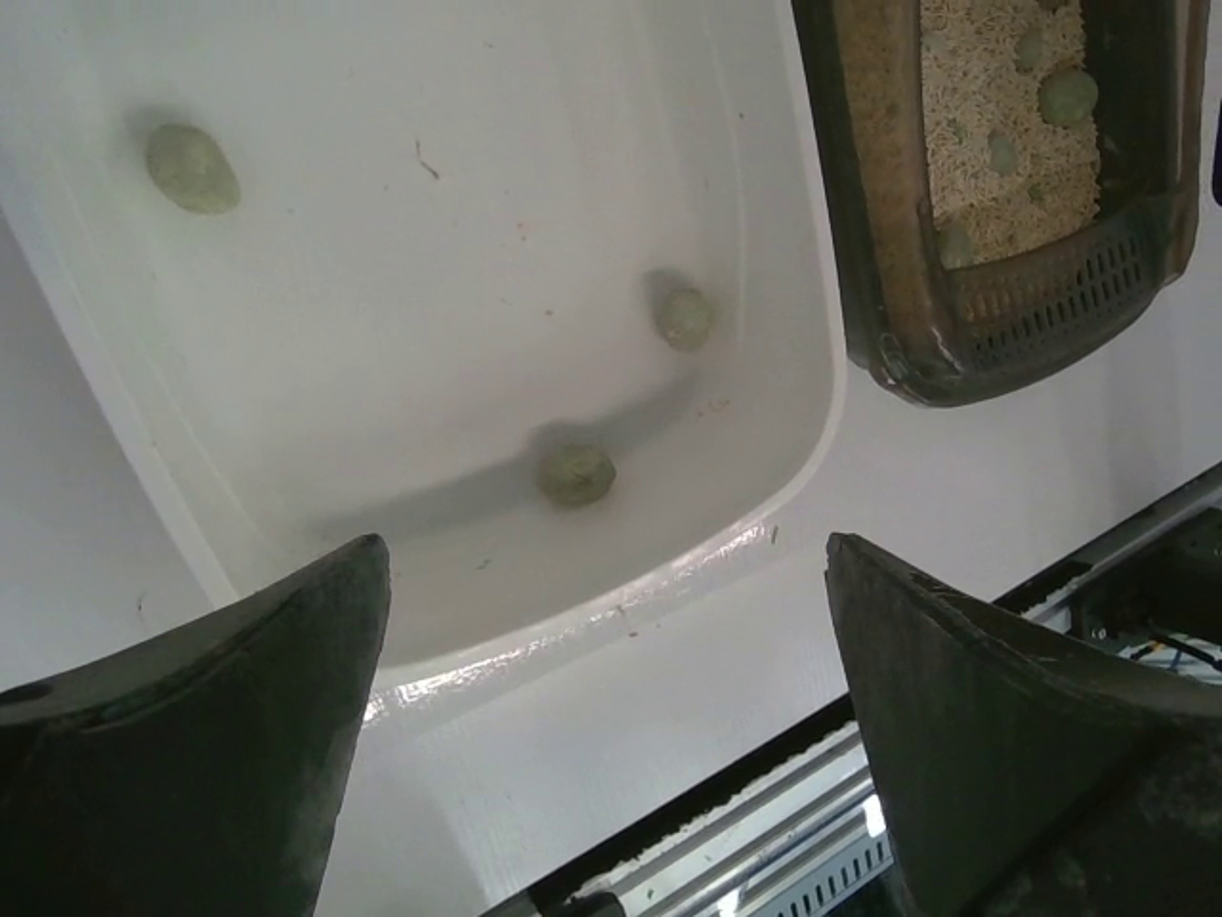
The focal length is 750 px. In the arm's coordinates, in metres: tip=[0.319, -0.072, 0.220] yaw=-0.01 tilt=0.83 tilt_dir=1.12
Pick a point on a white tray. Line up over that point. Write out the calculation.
White tray: at (325, 363)
Going straight down, the gripper lands at: (415, 444)
Error right in the image ≈ -0.036 m
Error up in the image ≈ 0.037 m
Image right, in the arm's axes = (cos(yaw), sin(yaw)) = (cos(-0.01), sin(-0.01)) = (1.000, -0.010)
Image up, in the arm's axes = (-sin(yaw), cos(yaw)) = (0.010, 1.000)
Move = error right · image right + error up · image up = -0.036 · (1.000, -0.010) + 0.037 · (0.010, 1.000) = (-0.036, 0.037) m
New position = tip + move = (0.319, -0.072) + (-0.036, 0.037) = (0.283, -0.035) m
Distance to move = √((-0.036)² + 0.037²) = 0.052 m
Lined up before the move (within 0.02 m)? 0.052 ≥ 0.02, so no
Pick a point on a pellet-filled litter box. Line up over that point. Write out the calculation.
Pellet-filled litter box: at (1012, 142)
Going straight down, the gripper lands at: (415, 444)
Error right in the image ≈ 0.357 m
Error up in the image ≈ 0.166 m
Image right, in the arm's axes = (cos(yaw), sin(yaw)) = (cos(-0.01), sin(-0.01)) = (1.000, -0.010)
Image up, in the arm's axes = (-sin(yaw), cos(yaw)) = (0.010, 1.000)
Move = error right · image right + error up · image up = 0.357 · (1.000, -0.010) + 0.166 · (0.010, 1.000) = (0.359, 0.162) m
New position = tip + move = (0.319, -0.072) + (0.359, 0.162) = (0.678, 0.090) m
Distance to move = √(0.359² + 0.162²) = 0.394 m
Lined up before the move (within 0.02 m)? 0.394 ≥ 0.02, so no
